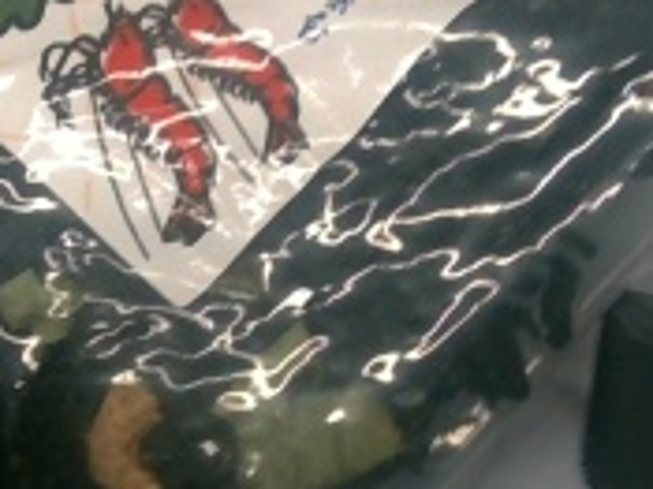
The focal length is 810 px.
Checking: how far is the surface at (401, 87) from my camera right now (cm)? 10.5
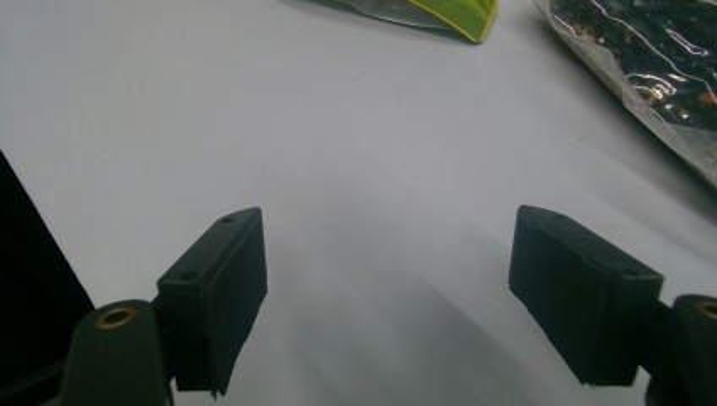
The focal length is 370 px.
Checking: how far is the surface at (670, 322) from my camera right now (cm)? 6.1
